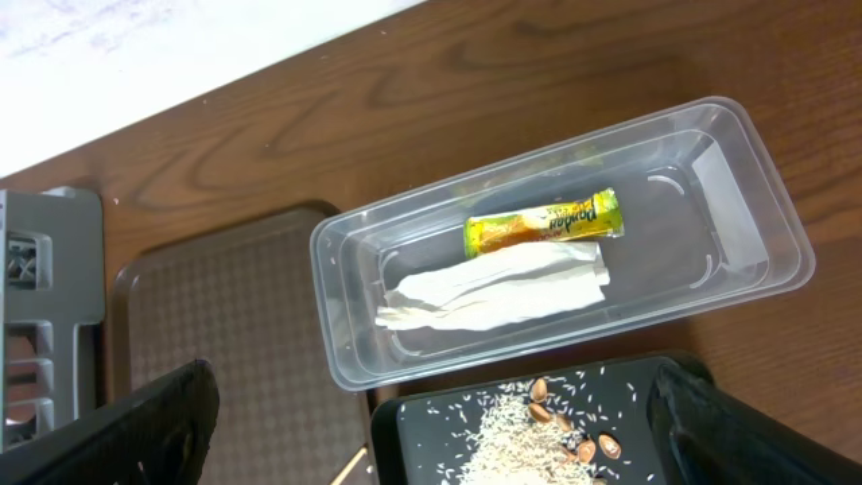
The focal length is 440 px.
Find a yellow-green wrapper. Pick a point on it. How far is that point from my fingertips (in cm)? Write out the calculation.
Where the fingertips would meet: pixel (426, 401), depth ≈ 9.5 cm
Yellow-green wrapper: pixel (587, 217), depth ≈ 36.4 cm
Forward = object depth - fingertip depth = 36.4 - 9.5 = 26.9 cm
Right of the fingertips ≈ 13.4 cm
Down from the fingertips ≈ -5.4 cm
Distance = √(forward² + right² + down²) = √(26.9² + 13.4² + (-5.4)²) = 30.5 cm
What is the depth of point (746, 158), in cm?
28.2
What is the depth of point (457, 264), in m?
0.379
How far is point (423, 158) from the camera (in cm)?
43.9
